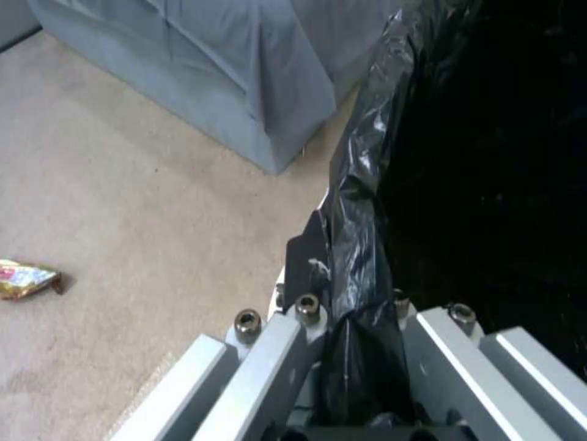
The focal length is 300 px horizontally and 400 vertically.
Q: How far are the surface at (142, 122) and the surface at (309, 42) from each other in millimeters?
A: A string stretched from the surface at (142, 122) to the surface at (309, 42) would measure 592 millimetres.
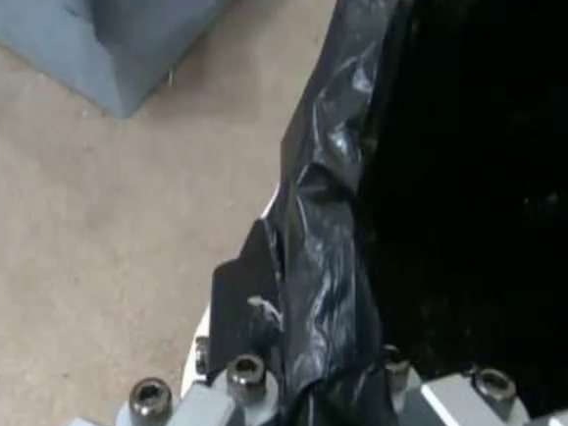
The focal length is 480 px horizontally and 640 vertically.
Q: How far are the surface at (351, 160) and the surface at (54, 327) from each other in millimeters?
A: A string stretched from the surface at (351, 160) to the surface at (54, 327) would measure 449 millimetres.
